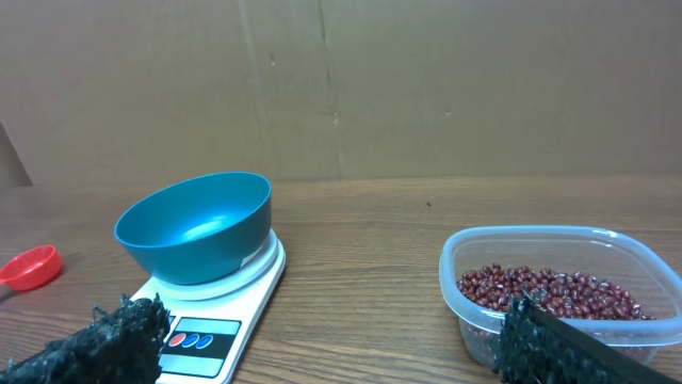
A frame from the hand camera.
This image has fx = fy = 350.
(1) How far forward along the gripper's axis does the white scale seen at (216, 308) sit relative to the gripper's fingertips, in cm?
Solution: 18.9 cm ahead.
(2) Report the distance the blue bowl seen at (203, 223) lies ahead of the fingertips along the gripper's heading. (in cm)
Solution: That'd be 32.1 cm.
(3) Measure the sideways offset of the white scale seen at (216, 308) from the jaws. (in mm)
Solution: Probably 121 mm left.
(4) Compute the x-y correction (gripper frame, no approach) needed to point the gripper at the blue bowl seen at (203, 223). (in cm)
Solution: It's 18.0 cm left and 15.6 cm down.
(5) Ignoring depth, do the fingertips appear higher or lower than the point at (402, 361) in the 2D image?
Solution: In the 2D image, the fingertips appear higher than the point at (402, 361).
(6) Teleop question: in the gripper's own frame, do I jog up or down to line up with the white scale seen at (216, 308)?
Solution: The gripper should go down.
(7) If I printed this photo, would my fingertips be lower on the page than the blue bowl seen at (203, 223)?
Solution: Yes.
